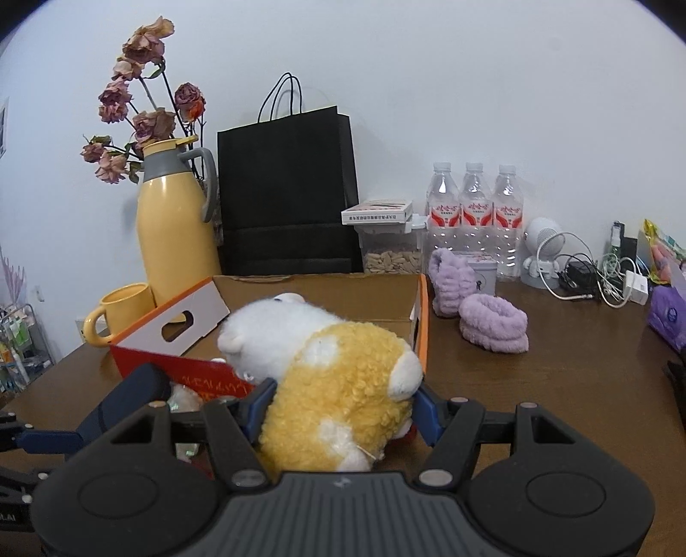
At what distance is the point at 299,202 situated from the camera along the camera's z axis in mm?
529

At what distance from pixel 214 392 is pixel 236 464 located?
0.730ft

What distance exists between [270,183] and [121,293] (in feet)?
1.113

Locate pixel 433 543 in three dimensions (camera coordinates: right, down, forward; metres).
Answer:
(0.014, 0.037, 0.038)

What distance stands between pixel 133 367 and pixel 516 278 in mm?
644

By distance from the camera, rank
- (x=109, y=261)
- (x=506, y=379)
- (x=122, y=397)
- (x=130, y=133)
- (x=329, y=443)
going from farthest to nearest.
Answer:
1. (x=109, y=261)
2. (x=130, y=133)
3. (x=506, y=379)
4. (x=122, y=397)
5. (x=329, y=443)

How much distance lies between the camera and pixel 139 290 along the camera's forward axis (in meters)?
0.486

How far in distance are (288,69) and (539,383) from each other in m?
0.707

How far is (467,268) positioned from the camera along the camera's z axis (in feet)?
1.392

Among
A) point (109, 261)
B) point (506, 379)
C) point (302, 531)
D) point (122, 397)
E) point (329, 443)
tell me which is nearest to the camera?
point (302, 531)

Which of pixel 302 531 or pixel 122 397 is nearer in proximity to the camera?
pixel 302 531

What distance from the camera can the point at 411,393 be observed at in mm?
120

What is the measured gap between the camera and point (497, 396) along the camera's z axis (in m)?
0.276

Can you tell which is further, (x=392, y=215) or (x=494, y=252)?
(x=494, y=252)

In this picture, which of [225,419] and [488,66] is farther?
[488,66]

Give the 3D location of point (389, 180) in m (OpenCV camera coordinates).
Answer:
(0.089, -0.253, 0.586)

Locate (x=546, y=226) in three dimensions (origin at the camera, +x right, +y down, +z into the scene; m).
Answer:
(0.373, -0.153, 0.489)

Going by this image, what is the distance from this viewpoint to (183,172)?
1.466ft

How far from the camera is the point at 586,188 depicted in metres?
0.485

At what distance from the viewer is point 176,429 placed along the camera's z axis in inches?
3.37

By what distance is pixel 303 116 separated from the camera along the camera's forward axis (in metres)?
0.464

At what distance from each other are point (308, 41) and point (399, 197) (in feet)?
1.308

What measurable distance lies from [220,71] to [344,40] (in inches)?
11.56
